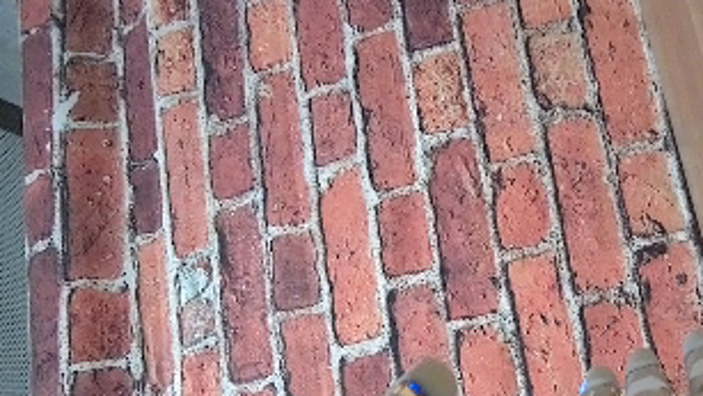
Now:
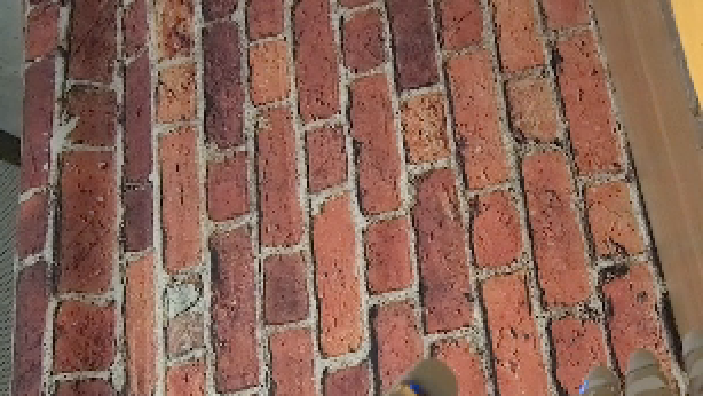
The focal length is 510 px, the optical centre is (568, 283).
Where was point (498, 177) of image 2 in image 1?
[522, 148]
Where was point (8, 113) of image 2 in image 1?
[15, 88]
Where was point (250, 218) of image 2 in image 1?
[255, 195]
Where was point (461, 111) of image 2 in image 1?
[479, 73]
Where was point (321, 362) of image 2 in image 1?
[338, 350]
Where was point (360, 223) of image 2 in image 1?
[372, 199]
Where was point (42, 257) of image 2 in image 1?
[51, 243]
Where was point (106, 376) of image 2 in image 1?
[124, 365]
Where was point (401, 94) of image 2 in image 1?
[413, 55]
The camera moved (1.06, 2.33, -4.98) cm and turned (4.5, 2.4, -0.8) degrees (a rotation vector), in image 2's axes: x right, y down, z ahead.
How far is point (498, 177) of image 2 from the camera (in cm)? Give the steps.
In image 1: (522, 148)
Lens distortion: small, but non-square pixels can throw off triangulation
Depth by eye ≈ 60.9 cm
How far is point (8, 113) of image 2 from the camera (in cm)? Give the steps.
In image 1: (15, 88)
Lens distortion: small, but non-square pixels can throw off triangulation
Depth by eye ≈ 123.0 cm
